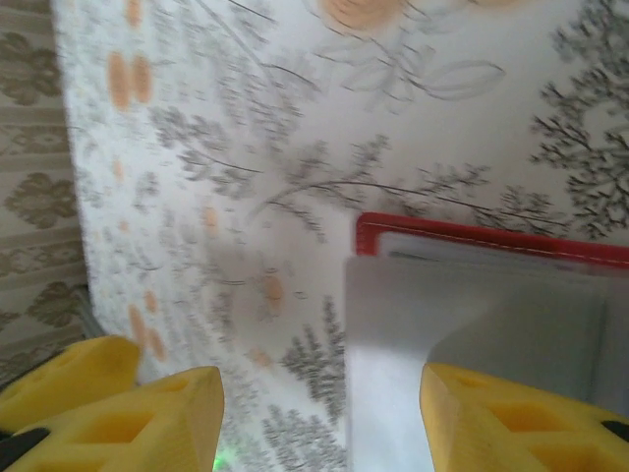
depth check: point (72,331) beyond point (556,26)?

yes

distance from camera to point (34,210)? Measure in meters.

0.442

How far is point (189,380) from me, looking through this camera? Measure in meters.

0.082

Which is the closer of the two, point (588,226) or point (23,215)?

point (588,226)

